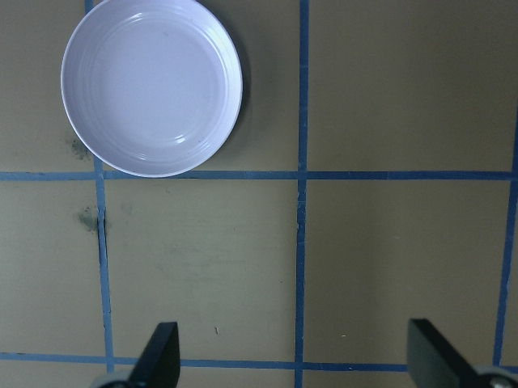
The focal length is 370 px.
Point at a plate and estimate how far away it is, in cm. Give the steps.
Position in the image: (151, 81)
Edge pixels: (61, 88), (241, 88)
Size in the image = 241 - 61 = 180 px
Real size ≈ 19.6 cm
Distance from the camera = focal length * real size / size in the image = 370 * 19.6 / 180 = 40.3 cm
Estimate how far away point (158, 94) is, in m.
0.426
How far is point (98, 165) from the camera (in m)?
0.443
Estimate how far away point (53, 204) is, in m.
0.453
